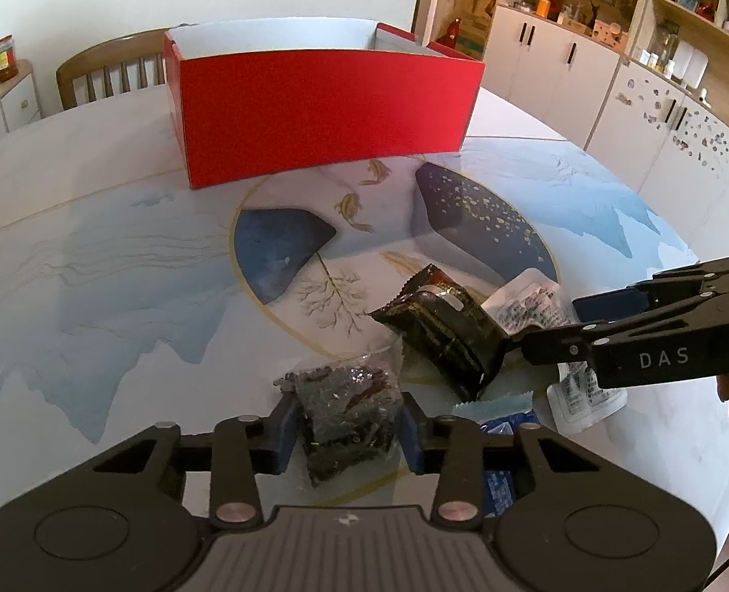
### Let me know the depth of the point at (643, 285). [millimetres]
The camera is 183 mm from the point at (643, 285).

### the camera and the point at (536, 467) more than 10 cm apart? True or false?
False.

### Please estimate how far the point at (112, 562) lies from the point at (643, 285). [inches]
10.2 in

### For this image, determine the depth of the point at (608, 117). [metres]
1.606 m.

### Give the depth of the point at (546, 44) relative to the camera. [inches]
The depth is 68.7 in.

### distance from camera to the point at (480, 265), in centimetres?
Roughly 26.2 cm from the viewpoint.

